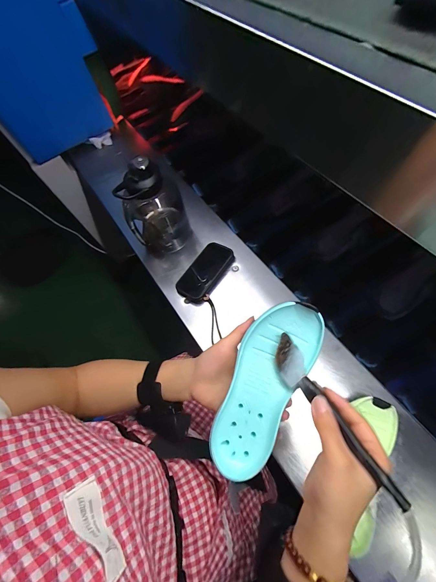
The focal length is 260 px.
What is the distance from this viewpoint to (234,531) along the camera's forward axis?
35.4 cm

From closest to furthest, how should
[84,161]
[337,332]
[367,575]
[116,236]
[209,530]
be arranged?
[209,530] → [367,575] → [337,332] → [84,161] → [116,236]

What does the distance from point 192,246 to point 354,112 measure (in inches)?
20.63

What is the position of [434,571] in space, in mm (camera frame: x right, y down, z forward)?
(311, 404, 371)

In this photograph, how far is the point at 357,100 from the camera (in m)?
0.623

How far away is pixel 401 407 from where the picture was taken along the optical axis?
0.474 m

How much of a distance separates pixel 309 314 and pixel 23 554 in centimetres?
29.2

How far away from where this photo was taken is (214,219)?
72.0 centimetres

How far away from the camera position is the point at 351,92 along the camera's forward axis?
61.5 centimetres

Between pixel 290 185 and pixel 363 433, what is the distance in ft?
2.130

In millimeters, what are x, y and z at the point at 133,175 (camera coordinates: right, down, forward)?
(-162, -222, 494)

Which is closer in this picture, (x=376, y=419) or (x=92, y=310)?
(x=376, y=419)

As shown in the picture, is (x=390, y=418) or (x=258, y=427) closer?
(x=258, y=427)

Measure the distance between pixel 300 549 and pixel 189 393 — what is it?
0.588 ft

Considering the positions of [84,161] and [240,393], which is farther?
[84,161]

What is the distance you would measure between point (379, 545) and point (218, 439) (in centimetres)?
33.7

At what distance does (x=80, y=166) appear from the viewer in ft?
3.090

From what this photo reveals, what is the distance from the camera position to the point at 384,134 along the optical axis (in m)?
0.598

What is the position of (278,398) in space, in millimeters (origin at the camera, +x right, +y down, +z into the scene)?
(70, 125, 299)

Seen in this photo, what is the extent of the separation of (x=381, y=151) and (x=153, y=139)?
0.849 m

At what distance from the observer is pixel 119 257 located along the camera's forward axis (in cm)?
145.0

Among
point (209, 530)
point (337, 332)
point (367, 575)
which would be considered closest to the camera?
point (209, 530)

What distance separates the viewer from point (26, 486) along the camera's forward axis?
0.561 ft
